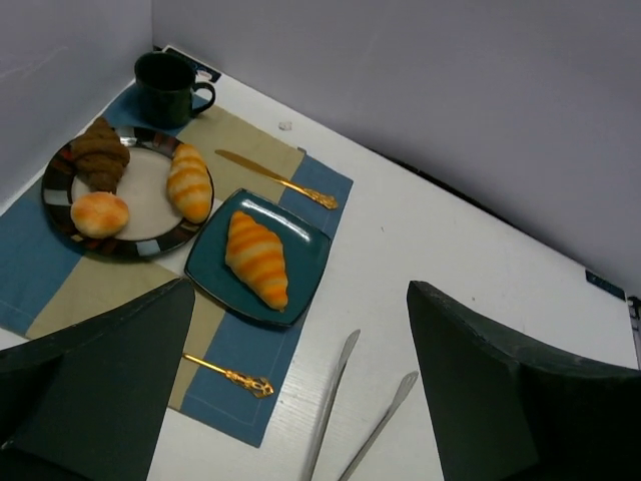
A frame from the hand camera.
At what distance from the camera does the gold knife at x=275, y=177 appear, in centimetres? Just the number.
68
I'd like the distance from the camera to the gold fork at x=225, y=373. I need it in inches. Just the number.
20
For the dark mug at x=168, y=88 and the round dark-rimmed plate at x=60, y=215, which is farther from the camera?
dark mug
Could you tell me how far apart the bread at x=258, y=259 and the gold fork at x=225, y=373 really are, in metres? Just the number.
0.15
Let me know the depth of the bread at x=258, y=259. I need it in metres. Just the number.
0.54
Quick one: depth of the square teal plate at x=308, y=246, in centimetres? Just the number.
61
